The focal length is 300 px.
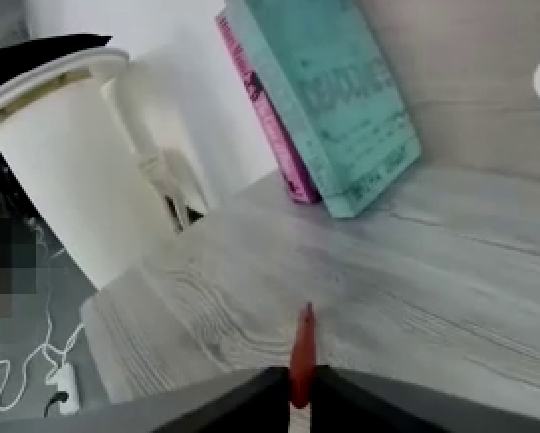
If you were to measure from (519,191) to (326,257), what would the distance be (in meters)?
0.227

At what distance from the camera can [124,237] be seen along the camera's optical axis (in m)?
0.735

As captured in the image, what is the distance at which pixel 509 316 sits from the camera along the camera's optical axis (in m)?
0.167

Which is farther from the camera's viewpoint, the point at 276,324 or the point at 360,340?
the point at 276,324

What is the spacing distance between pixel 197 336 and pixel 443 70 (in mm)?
388

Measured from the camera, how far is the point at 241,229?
0.379 meters

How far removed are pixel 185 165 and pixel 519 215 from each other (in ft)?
3.597

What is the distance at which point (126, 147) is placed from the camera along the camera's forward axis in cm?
74.8

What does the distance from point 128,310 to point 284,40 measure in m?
0.327

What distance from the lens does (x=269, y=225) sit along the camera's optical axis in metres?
0.365

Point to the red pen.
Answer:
[302, 352]

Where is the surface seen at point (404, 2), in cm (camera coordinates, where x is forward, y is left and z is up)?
(28.4, -15.0, 25.0)

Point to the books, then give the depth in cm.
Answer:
[332,106], 29.5 cm

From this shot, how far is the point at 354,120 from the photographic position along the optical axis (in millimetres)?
310

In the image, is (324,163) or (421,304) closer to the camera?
(421,304)

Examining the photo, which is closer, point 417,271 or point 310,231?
point 417,271

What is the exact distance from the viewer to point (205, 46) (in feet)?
2.043

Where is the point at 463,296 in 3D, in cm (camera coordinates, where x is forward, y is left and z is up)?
(19.6, -14.6, -6.2)

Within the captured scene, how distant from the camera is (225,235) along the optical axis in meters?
0.379
